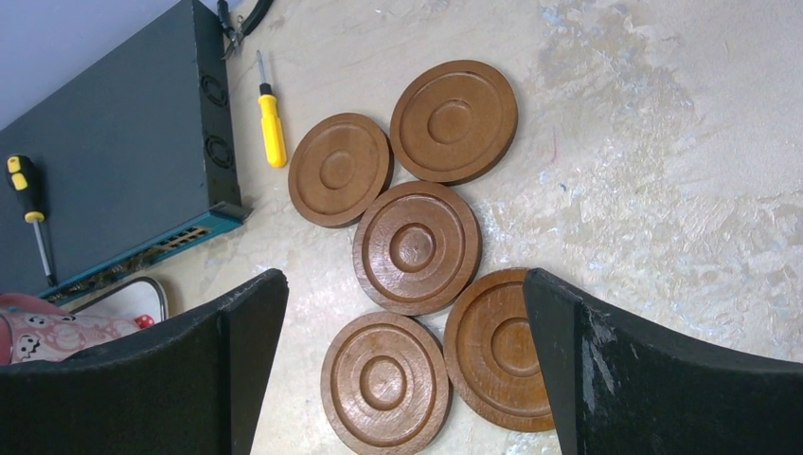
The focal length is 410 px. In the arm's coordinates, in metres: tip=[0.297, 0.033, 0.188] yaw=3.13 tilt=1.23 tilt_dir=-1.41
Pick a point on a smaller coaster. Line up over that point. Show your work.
Smaller coaster: at (341, 163)
Spot straight below the gripper: (510, 317)
Error right in the image: about -0.143 m
Error up in the image: about 0.146 m
Image right, in the arm's axes = (cos(yaw), sin(yaw)) = (cos(3.13), sin(3.13)) = (-1.000, 0.012)
Image up, in the arm's axes = (-sin(yaw), cos(yaw)) = (-0.012, -1.000)
Move = error right * image right + error up * image up = -0.143 * (-1.000, 0.012) + 0.146 * (-0.012, -1.000) = (0.141, -0.148) m
Target = tip + move = (0.297, 0.033) + (0.141, -0.148) = (0.438, -0.115) m
Distance to move = sqrt(0.141^2 + (-0.148)^2) = 0.204 m
Lined up already (within 0.02 m)? 0.204 >= 0.02, so no
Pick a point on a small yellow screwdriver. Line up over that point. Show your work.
Small yellow screwdriver: at (272, 122)
Spot straight below the gripper: (510, 317)
Error right in the image: about -0.220 m
Error up in the image: about 0.202 m
Image right, in the arm's axes = (cos(yaw), sin(yaw)) = (cos(3.13), sin(3.13)) = (-1.000, 0.012)
Image up, in the arm's axes = (-sin(yaw), cos(yaw)) = (-0.012, -1.000)
Move = error right * image right + error up * image up = -0.220 * (-1.000, 0.012) + 0.202 * (-0.012, -1.000) = (0.218, -0.205) m
Target = tip + move = (0.297, 0.033) + (0.218, -0.205) = (0.515, -0.172) m
Distance to move = sqrt(0.218^2 + (-0.205)^2) = 0.299 m
Lined up already (within 0.02 m)? 0.299 >= 0.02, so no
